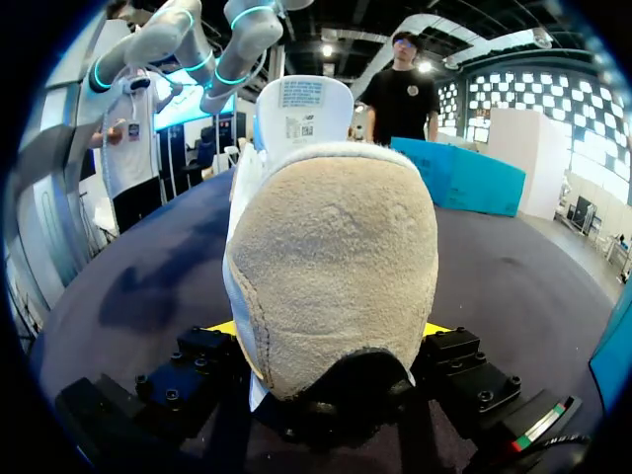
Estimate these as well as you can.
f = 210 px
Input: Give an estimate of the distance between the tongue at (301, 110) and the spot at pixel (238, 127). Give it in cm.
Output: Around 512.1 cm.
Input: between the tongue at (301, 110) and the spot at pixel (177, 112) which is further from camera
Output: Probably the spot at pixel (177, 112).
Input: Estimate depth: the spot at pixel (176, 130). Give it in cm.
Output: Close to 192.5 cm.
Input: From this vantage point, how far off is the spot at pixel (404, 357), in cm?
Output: I'd say 6.2 cm.
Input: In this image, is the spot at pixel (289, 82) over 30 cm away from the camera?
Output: no
